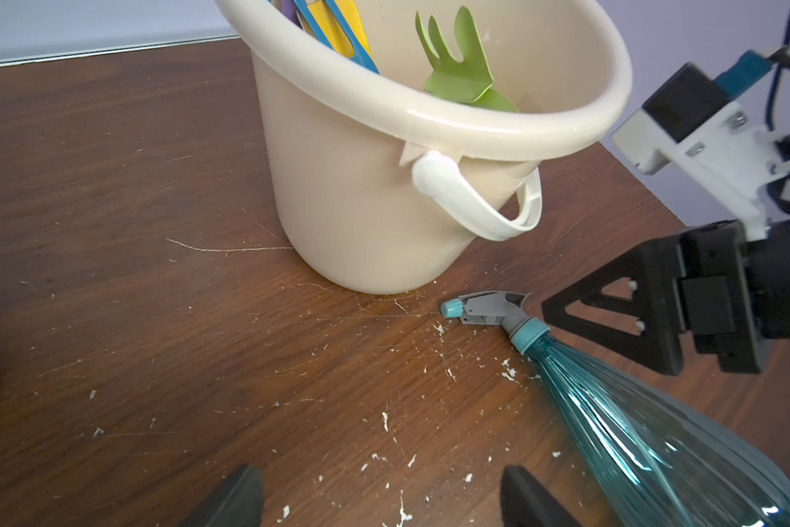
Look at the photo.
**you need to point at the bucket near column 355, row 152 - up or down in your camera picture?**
Up.

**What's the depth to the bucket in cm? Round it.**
15 centimeters.

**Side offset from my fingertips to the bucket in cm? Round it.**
Left by 1 centimeter.

